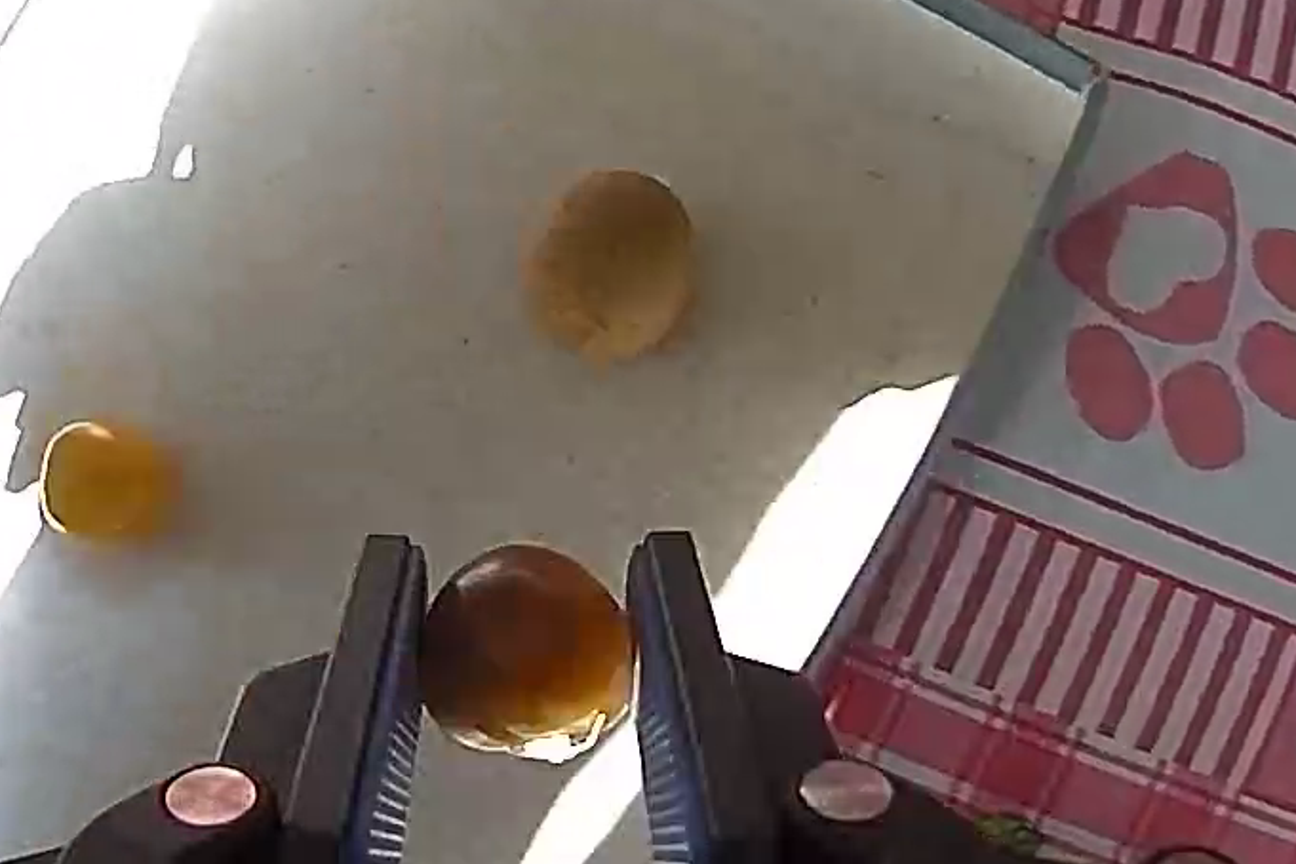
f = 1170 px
To close the gap between the small yellow fruit seen at (107, 480) and the pale yellow fruit seen at (611, 267) by moving only the small yellow fruit seen at (107, 480), which way should the arm slide it in the image, left or right?
=> right
If the orange-brown fruit seen at (531, 642) were spun around to face directly away from the small yellow fruit seen at (107, 480), which side of the picture would it be facing, left or right?
=> right
